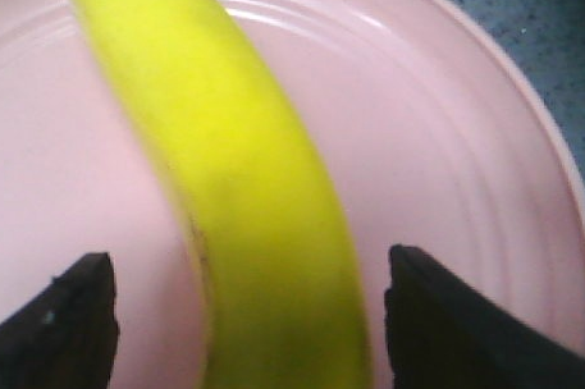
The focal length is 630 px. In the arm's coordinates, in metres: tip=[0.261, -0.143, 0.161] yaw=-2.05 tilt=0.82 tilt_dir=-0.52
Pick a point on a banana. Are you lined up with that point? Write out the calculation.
Banana: at (224, 195)
Where the gripper would land if it went straight down: (244, 331)
Error right in the image: about -0.005 m
Error up in the image: about 0.029 m
Image right, in the arm's axes = (cos(yaw), sin(yaw)) = (cos(-2.05), sin(-2.05)) = (-0.461, -0.887)
Image up, in the arm's axes = (-sin(yaw), cos(yaw)) = (0.887, -0.461)
Move = error right * image right + error up * image up = -0.005 * (-0.461, -0.887) + 0.029 * (0.887, -0.461) = (0.028, -0.009) m
Goal = tip + move = (0.261, -0.143) + (0.028, -0.009) = (0.289, -0.152) m
Distance to move = sqrt(0.028^2 + (-0.009)^2) = 0.029 m
Lined up (within 0.02 m)? 0.029 >= 0.02, so no
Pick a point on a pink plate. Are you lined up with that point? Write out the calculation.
Pink plate: at (456, 119)
Where the gripper would land if it went straight down: (244, 331)
Error right in the image: about 0.064 m
Error up in the image: about 0.070 m
Image right, in the arm's axes = (cos(yaw), sin(yaw)) = (cos(-2.05), sin(-2.05)) = (-0.461, -0.887)
Image up, in the arm's axes = (-sin(yaw), cos(yaw)) = (0.887, -0.461)
Move = error right * image right + error up * image up = 0.064 * (-0.461, -0.887) + 0.070 * (0.887, -0.461) = (0.033, -0.089) m
Goal = tip + move = (0.261, -0.143) + (0.033, -0.089) = (0.294, -0.232) m
Distance to move = sqrt(0.033^2 + (-0.089)^2) = 0.095 m
Lined up (within 0.02 m)? 0.095 >= 0.02, so no
